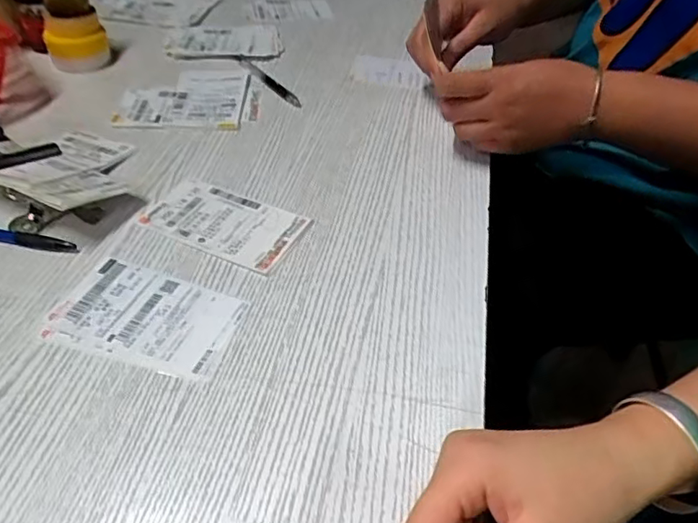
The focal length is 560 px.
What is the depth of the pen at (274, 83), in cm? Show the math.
Opposite edges: (240, 59), (301, 106)
Physical size parallel to the image plane ≈ 9.3 cm
Apparent size = √((301 − 240)² + (106 − 59)²) = 77 px
Distance from the camera = focal length × physical size ÷ apparent size = 560 × 9.3 ÷ 77 = 67.6 cm
